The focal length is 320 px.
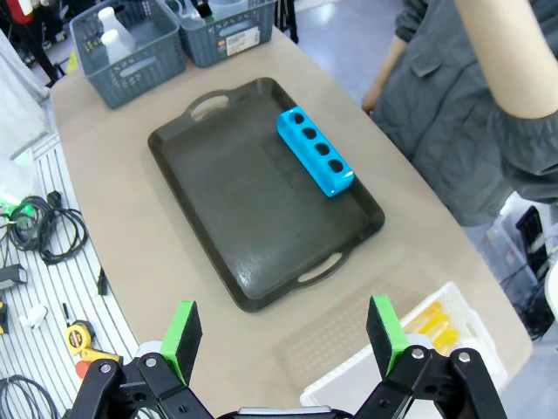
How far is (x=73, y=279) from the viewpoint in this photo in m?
0.62

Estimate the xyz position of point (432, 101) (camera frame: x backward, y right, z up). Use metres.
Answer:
(-0.502, 0.278, 0.207)

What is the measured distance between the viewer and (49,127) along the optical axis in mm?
1635

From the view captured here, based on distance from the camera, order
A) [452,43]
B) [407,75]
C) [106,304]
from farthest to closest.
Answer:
[106,304] → [407,75] → [452,43]

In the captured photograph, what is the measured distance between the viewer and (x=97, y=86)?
538mm

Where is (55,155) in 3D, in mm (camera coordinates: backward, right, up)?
(-729, -636, 170)

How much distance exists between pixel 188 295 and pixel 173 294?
26mm

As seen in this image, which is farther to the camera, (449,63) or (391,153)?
(391,153)

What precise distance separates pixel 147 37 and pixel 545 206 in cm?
192.2

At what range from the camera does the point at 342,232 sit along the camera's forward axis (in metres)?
0.53

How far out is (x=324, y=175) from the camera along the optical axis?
0.52 m

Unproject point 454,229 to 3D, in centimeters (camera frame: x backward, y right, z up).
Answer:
(-54.0, 33.4, -2.5)

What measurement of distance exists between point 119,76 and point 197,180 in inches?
11.30

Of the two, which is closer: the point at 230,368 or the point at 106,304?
the point at 230,368

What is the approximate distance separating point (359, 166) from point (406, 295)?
252 millimetres

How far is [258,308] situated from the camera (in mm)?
466

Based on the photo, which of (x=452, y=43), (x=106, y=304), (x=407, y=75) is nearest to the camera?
(x=452, y=43)

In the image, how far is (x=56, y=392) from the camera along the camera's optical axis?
528 millimetres

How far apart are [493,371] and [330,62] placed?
76.33 inches

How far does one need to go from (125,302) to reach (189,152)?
0.30 metres

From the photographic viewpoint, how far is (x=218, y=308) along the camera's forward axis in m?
0.49

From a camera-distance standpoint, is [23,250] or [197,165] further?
[23,250]

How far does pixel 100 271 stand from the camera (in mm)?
615
